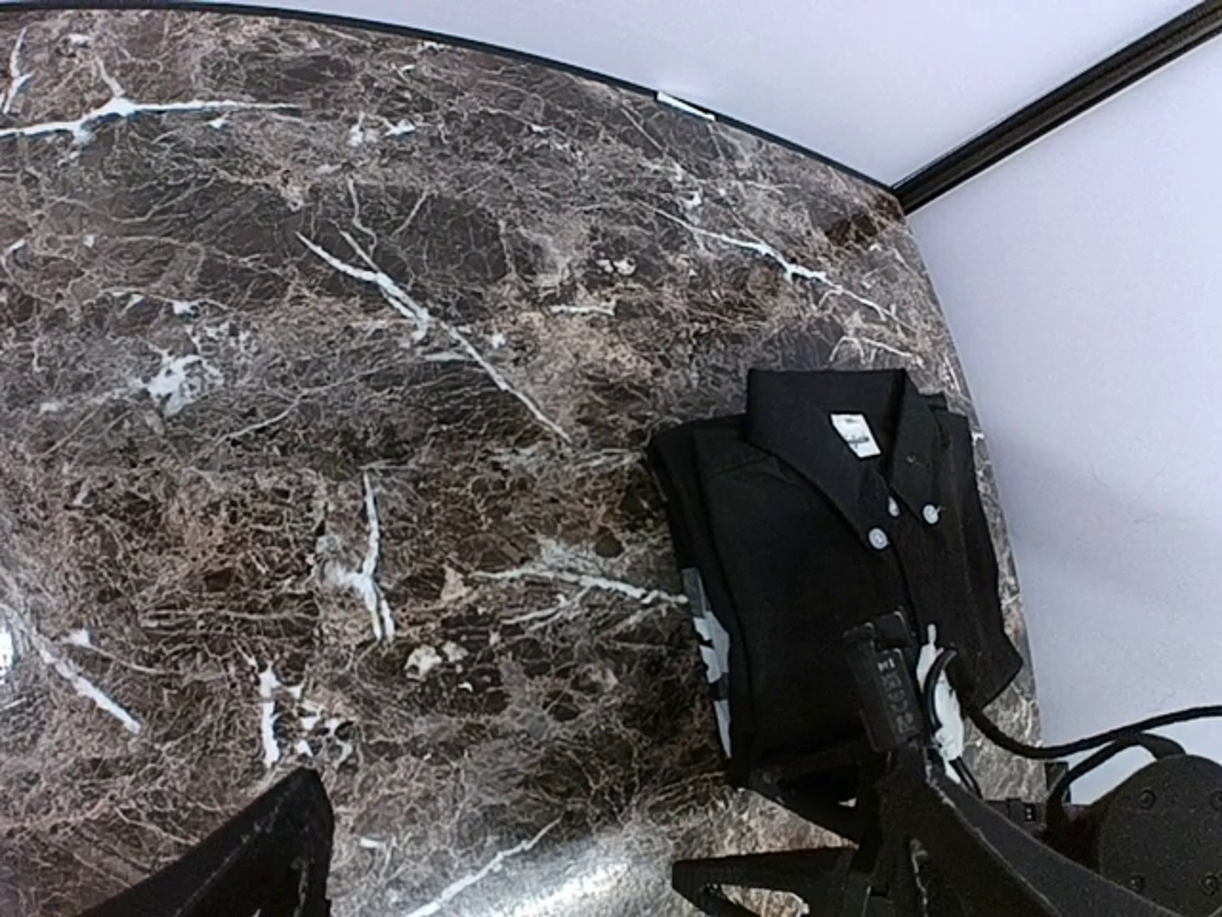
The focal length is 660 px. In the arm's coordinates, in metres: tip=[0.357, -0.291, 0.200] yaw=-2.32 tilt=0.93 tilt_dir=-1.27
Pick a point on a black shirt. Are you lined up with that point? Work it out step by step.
Black shirt: pixel (825, 511)
Going straight down, the gripper lands at: (357, 731)
Error right in the picture ≈ 0.209 m
Error up in the picture ≈ 0.104 m
Picture right, in the arm's axes = (cos(yaw), sin(yaw)) = (cos(-2.32), sin(-2.32)) = (-0.681, -0.732)
Picture up, in the arm's axes = (-sin(yaw), cos(yaw)) = (0.732, -0.681)
Move = error right · picture right + error up · picture up = 0.209 · (-0.681, -0.732) + 0.104 · (0.732, -0.681) = (-0.066, -0.224) m
New position = tip + move = (0.357, -0.291) + (-0.066, -0.224) = (0.291, -0.515) m
Length of the move = √((-0.066)² + (-0.224)²) = 0.234 m
Lined up (within 0.02 m)? 0.234 ≥ 0.02, so no
